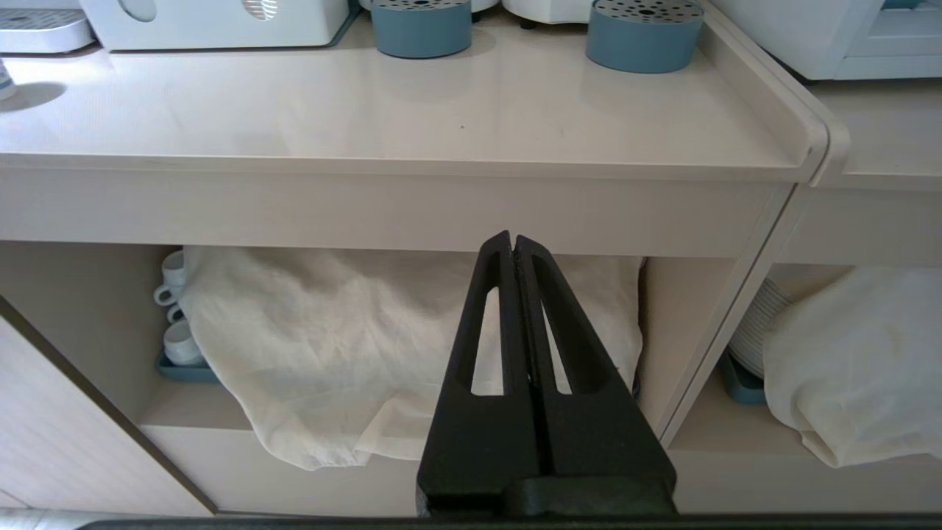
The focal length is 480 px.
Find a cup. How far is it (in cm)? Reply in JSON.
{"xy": [181, 348], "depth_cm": 77.9}
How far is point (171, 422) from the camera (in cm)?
77.1
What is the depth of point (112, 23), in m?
0.559
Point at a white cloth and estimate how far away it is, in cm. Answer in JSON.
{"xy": [325, 324], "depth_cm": 71.0}
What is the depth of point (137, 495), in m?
0.938
